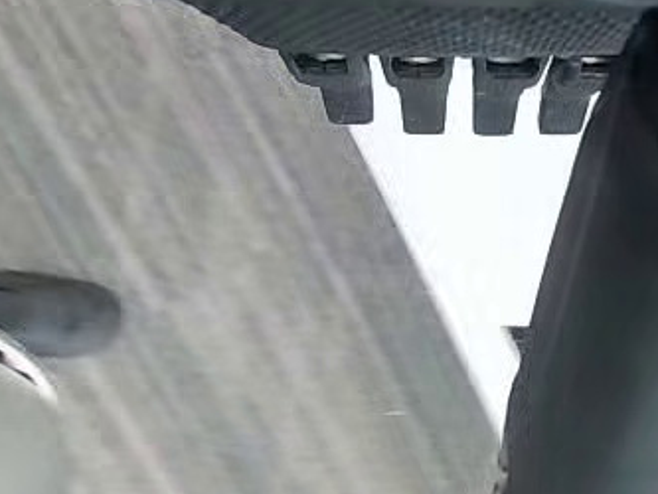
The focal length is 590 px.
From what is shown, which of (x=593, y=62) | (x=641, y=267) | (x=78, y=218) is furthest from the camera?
(x=78, y=218)

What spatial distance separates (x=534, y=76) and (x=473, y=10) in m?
0.045

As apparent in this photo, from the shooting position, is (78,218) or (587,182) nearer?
(587,182)

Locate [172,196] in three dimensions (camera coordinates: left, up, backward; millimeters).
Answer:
(151, 52, -642)

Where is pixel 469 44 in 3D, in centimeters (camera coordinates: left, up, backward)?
(-1.9, 2.8, -7.9)

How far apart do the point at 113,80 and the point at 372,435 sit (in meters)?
0.474

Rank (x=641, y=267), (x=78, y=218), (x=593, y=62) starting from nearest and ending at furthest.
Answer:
(x=641, y=267), (x=593, y=62), (x=78, y=218)

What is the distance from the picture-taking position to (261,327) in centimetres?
67.8

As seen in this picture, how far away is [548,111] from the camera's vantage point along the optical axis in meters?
0.127

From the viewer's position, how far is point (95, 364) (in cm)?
62.8

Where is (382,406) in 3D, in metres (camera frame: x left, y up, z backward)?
(-0.067, -0.191, -0.733)

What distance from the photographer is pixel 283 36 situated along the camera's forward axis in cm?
8.4

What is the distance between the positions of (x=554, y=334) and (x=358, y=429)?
0.690 meters

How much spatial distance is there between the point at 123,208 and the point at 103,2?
7.71 inches

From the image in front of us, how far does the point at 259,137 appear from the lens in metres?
0.668

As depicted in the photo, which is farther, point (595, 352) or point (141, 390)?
point (141, 390)

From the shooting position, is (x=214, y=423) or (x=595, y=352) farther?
(x=214, y=423)

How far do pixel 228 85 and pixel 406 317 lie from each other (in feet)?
1.112

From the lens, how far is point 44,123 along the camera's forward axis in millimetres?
594

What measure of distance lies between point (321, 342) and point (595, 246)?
25.88 inches

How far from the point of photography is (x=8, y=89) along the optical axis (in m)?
0.582

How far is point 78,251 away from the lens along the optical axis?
61.3cm

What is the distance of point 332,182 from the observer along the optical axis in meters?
0.698
